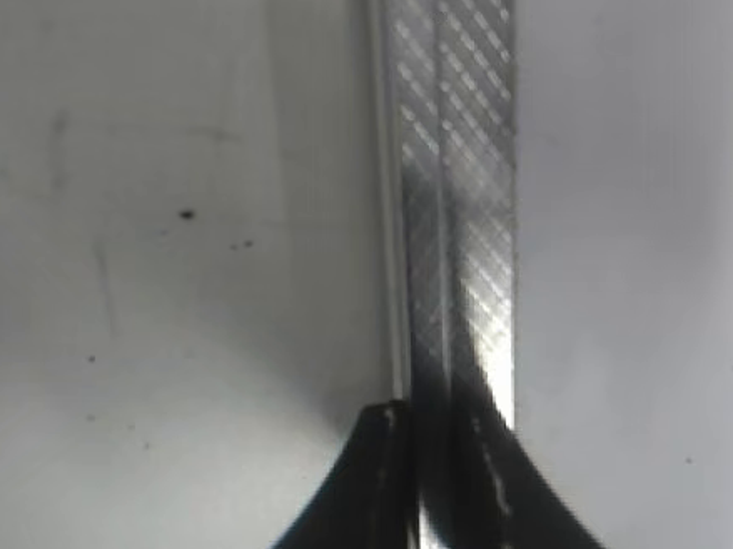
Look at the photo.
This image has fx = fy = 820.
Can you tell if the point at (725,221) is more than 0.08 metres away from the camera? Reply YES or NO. YES
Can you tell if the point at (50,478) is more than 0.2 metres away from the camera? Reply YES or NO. NO
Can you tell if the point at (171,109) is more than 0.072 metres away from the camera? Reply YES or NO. YES
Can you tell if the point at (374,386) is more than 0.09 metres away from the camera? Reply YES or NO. YES
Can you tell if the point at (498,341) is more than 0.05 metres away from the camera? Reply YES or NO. YES
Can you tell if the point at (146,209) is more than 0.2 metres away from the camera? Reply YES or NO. NO
